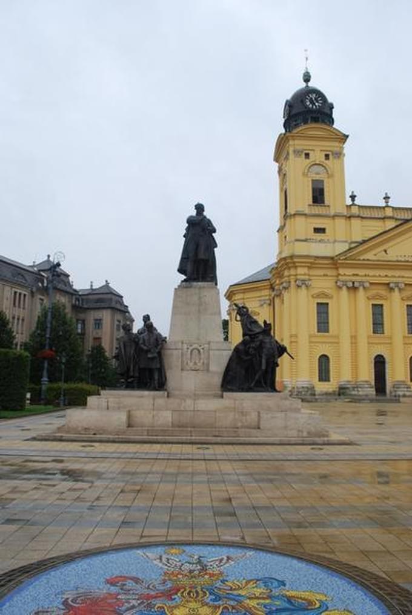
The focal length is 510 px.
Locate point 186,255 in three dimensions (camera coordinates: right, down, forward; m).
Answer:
(-0.70, -1.91, 18.89)

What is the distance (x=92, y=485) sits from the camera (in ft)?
29.3

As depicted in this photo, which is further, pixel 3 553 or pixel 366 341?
pixel 366 341

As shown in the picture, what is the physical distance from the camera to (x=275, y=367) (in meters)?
17.9

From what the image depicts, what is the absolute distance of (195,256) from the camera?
18828 mm

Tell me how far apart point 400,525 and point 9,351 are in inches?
977

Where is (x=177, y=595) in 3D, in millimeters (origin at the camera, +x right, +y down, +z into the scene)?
(-223, 2238, 3986)

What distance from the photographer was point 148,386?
17109 millimetres

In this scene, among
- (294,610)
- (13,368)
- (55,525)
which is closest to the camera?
(294,610)

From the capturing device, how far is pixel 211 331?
17.9 metres

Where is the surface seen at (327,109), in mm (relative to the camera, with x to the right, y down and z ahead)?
(14167, -23175, 60031)

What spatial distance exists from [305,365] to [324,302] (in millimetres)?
7107

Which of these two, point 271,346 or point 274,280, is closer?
point 271,346

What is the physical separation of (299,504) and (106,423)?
30.4ft

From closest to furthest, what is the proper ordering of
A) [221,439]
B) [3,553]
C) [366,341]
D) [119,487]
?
[3,553] → [119,487] → [221,439] → [366,341]

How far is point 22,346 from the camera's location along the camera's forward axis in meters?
60.0

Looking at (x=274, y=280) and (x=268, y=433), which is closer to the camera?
(x=268, y=433)

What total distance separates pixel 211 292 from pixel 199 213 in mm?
3242

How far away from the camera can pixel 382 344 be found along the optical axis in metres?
53.2

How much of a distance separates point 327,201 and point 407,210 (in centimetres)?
881

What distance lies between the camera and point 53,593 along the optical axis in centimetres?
405

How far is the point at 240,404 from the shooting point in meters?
16.2

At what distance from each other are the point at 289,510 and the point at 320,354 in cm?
4657
